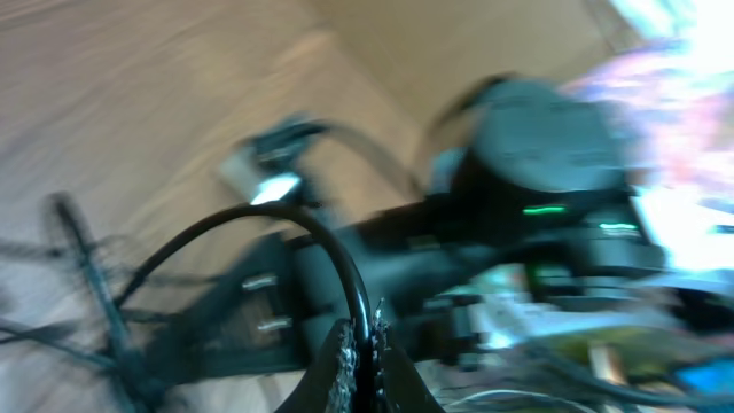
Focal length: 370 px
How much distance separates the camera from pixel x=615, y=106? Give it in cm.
I'd say 81.7 centimeters.
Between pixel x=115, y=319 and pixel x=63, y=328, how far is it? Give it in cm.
roughly 3.7 centimeters
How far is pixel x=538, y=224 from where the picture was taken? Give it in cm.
16.4 centimeters.
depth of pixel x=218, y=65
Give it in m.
It's 0.547 meters away.
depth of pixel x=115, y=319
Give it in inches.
Maybe 13.4 inches.
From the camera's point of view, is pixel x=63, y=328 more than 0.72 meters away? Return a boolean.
False
